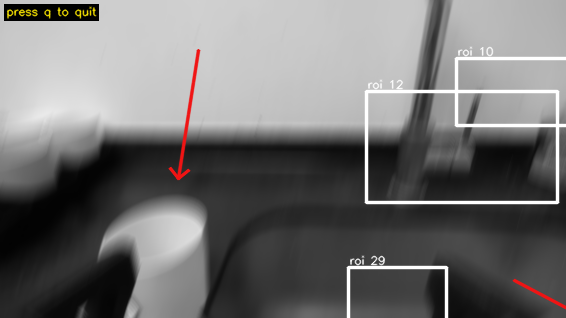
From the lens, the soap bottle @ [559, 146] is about 34.2cm away.
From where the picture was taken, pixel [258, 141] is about 44.7cm away.
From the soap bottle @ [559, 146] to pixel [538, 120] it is 6.5cm.
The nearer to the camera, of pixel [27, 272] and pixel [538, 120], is pixel [27, 272].
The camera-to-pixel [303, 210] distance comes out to 33.7cm.
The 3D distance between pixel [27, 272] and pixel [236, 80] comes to 32.2cm.
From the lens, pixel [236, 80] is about 43.9cm away.
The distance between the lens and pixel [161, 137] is 46.3cm.
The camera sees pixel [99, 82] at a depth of 45.9cm.
